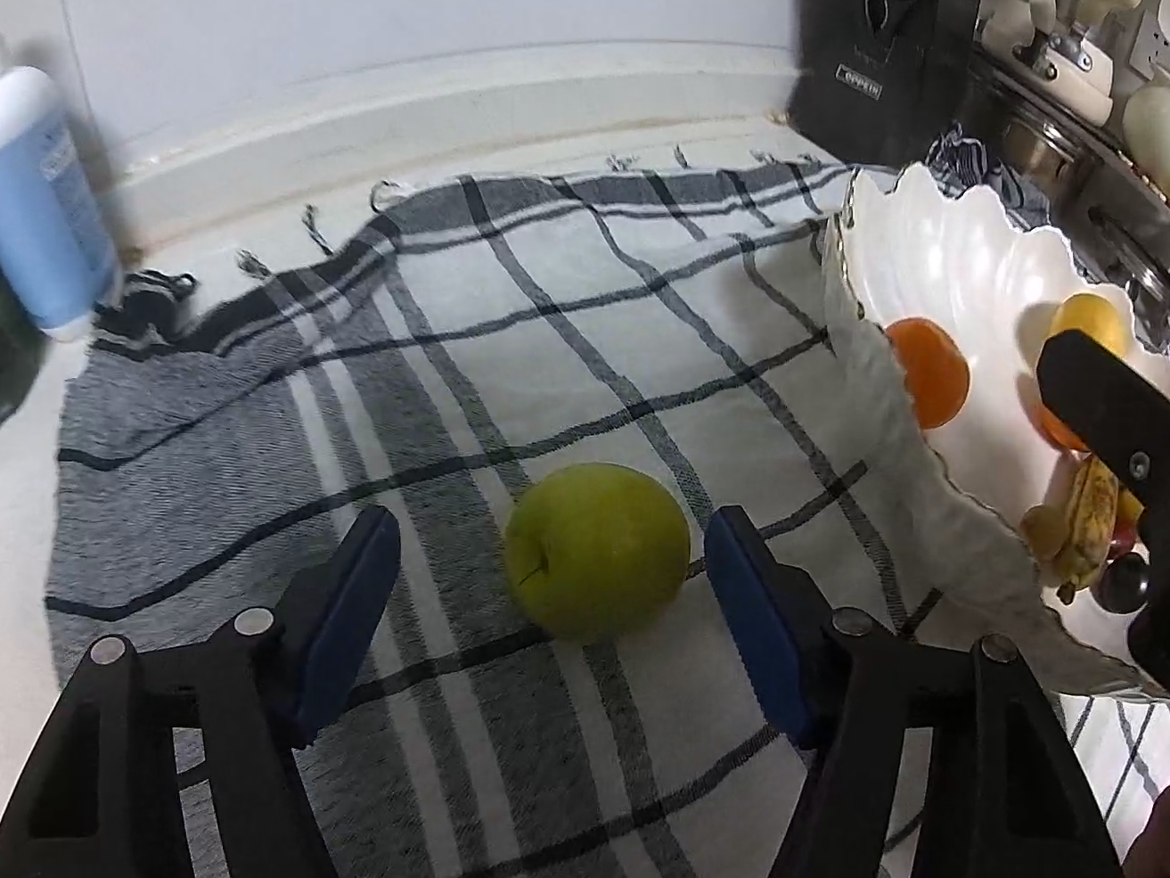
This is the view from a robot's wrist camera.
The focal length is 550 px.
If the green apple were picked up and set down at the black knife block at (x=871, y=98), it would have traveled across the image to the right.
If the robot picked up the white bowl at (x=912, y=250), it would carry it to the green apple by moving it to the left in the frame.
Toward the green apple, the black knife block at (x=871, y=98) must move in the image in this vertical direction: down.
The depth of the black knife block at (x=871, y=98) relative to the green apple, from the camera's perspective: farther.
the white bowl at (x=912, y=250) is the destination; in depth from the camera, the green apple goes farther
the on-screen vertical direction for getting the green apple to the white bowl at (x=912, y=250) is up
